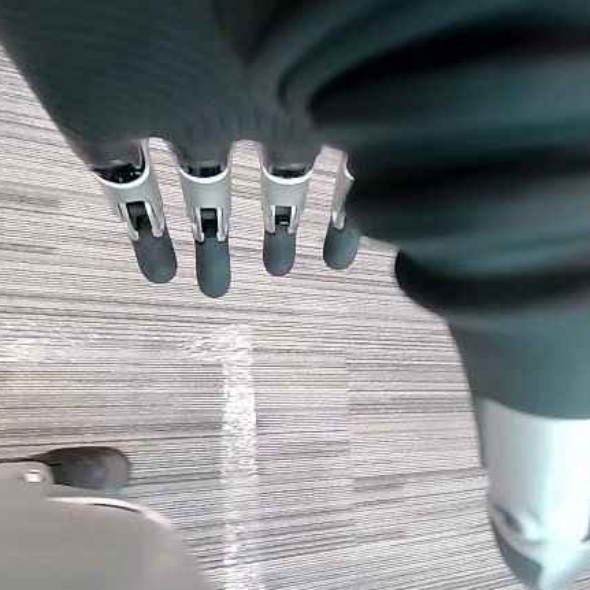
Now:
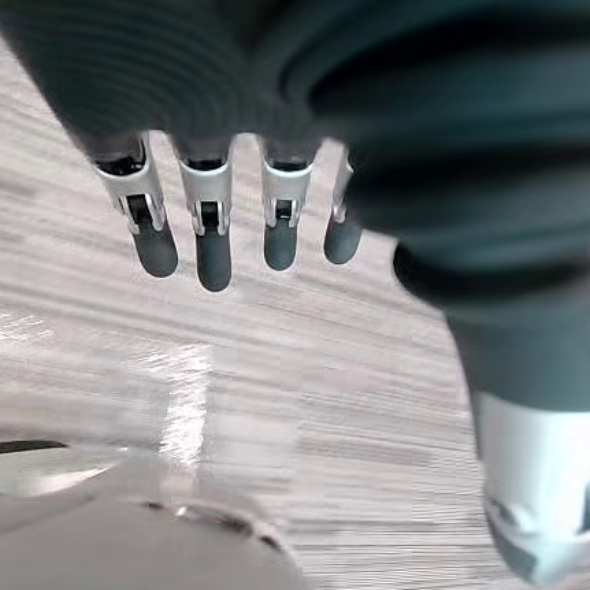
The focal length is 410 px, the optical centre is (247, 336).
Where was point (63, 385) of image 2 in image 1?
[119, 382]
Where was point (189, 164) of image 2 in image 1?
on the gripper
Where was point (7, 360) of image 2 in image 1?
[64, 367]
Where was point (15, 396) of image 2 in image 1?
[78, 399]
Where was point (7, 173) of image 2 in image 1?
[29, 186]
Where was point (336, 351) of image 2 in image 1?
[374, 308]
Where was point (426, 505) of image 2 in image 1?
hidden
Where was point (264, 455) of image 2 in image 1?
[320, 420]
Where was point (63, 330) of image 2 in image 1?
[109, 330]
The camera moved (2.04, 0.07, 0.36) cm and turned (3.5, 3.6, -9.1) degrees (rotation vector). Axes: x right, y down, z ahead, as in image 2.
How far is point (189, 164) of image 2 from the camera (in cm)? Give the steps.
Match in image 1: it moves with the camera, so can't triangulate
Depth ~ 11.9 cm
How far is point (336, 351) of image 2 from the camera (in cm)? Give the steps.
Match in image 1: (374, 308)
Lens distortion: small
Corrected for the turn = (374, 308) rotated by (-3.5, -3.6, 9.1) degrees = (347, 351)
Disparity in x = 347 - 336 = 11 px
Pixels from centre = 347 - 247 = 100 px
Depth = (focal length * move right - pixels from centre * move ahead) / disparity = (410 * 2.04 - 100 * 0.36) / 11 = (836.4 - 36) / 11 = 800.4 / 11 = 72.8 cm
